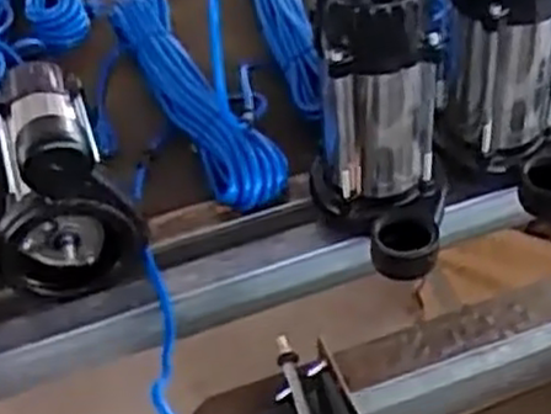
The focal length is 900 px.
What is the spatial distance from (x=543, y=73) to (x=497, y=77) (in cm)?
4.8

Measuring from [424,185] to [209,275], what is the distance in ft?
0.675

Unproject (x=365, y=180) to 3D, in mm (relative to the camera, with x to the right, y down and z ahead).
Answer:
(80, -23, 795)

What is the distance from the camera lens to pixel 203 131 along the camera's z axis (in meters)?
0.870

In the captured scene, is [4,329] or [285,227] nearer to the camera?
[4,329]

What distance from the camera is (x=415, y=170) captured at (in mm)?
789

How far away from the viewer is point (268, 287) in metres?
0.806

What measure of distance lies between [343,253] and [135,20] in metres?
0.390

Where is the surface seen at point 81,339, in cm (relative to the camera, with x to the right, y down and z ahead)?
(-16.3, 11.1, 76.6)

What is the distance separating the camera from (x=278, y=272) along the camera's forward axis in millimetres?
801

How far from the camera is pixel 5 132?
2.850 ft

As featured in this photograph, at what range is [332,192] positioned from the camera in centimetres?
81.7

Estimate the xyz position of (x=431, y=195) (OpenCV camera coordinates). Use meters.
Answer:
(0.138, -0.010, 0.797)

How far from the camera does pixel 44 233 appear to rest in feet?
2.502

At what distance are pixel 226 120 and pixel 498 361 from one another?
1.101 feet

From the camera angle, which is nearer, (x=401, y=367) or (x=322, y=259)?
(x=401, y=367)

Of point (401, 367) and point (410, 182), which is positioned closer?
point (401, 367)

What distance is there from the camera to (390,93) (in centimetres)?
70.1

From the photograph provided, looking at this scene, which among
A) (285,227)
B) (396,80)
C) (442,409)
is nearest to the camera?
(396,80)

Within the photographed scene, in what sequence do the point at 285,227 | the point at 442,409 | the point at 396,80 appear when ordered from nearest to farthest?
the point at 396,80
the point at 442,409
the point at 285,227

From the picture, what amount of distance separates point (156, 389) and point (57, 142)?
0.202 m

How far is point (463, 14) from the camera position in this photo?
738mm

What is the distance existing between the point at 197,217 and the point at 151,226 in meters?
0.045
